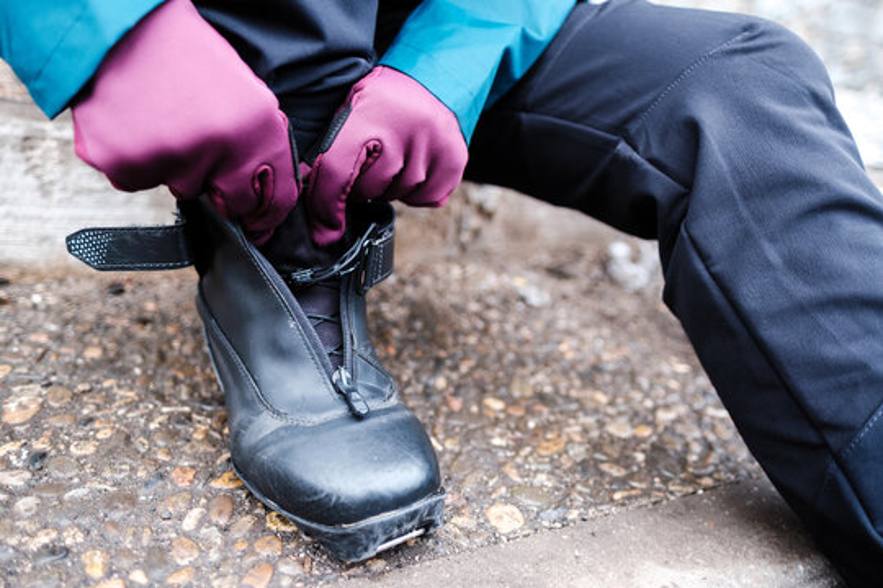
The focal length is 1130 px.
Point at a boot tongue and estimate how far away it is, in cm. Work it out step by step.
Location: (313, 296)
Endpoints: (288, 216), (340, 363)
Size in the image = sqrt((340 - 288)^2 + (363 - 216)^2) = 156 px
Physical size ≈ 8.8 cm
Distance = focal length * physical size / size in the image = 1130 * 8.8 / 156 = 63.7 cm
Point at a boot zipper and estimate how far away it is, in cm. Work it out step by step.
Location: (349, 358)
Endpoints: (342, 278), (355, 417)
Size in the image = sqrt((355 - 342)^2 + (417 - 278)^2) = 140 px
Physical size ≈ 7.5 cm
Distance = focal length * physical size / size in the image = 1130 * 7.5 / 140 = 60.5 cm
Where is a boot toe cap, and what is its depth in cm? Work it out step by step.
Location: (344, 467)
Endpoints: (242, 474), (435, 459)
Size in the image = sqrt((435 - 242)^2 + (474 - 459)^2) = 194 px
Physical size ≈ 10.0 cm
Distance = focal length * physical size / size in the image = 1130 * 10.0 / 194 = 58.2 cm
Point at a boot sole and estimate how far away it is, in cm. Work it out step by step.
Location: (357, 531)
Endpoints: (203, 338), (396, 544)
Size in the image = sqrt((396 - 203)^2 + (544 - 338)^2) = 282 px
Physical size ≈ 14.4 cm
Distance = focal length * physical size / size in the image = 1130 * 14.4 / 282 = 57.7 cm
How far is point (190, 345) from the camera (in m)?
0.777
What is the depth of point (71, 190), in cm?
83.6
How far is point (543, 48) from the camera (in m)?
0.689
